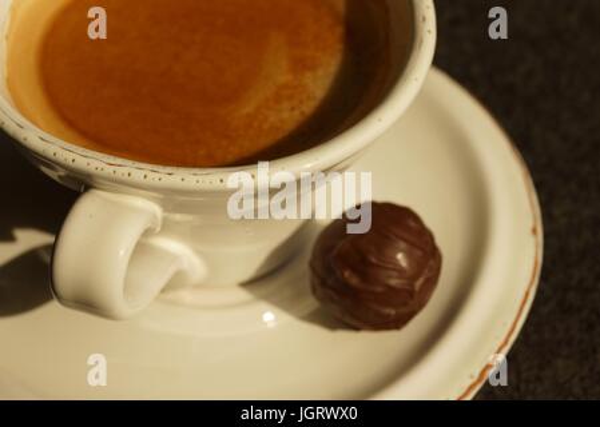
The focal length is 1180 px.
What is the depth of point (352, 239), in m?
0.237
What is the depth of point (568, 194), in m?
0.289
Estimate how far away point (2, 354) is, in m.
0.233
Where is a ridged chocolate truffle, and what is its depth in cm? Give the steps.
Position in the image: (376, 268)
Edge pixels: (317, 298), (434, 240)
Size in the image = sqrt((434 - 317)^2 + (298 - 240)^2) = 131 px
True size ≈ 2.6 cm
Distance = focal length * true size / size in the image = 1180 * 2.6 / 131 = 23.4 cm
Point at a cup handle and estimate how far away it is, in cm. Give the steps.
Position in the image: (116, 256)
Edge pixels: (54, 254), (199, 259)
Size in the image = sqrt((199 - 54)^2 + (259 - 254)^2) = 145 px
True size ≈ 2.6 cm
Distance = focal length * true size / size in the image = 1180 * 2.6 / 145 = 21.2 cm
